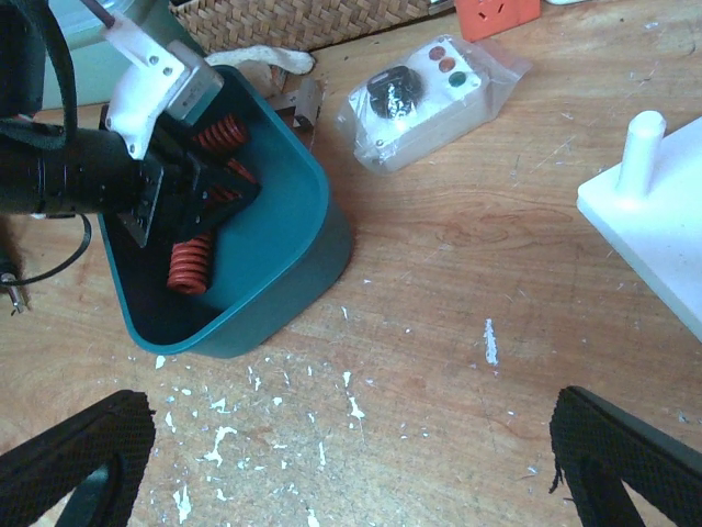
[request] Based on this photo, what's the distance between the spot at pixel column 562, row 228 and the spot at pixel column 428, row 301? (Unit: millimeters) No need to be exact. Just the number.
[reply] 91
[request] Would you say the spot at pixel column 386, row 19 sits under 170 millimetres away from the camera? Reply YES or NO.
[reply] NO
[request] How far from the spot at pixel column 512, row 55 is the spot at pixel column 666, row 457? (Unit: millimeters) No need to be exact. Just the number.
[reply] 334
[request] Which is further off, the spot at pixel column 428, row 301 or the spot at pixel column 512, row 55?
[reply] spot at pixel column 512, row 55
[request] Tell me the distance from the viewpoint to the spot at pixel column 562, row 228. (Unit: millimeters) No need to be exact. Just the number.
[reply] 254
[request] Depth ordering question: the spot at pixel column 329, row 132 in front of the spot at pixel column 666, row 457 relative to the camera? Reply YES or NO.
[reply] NO
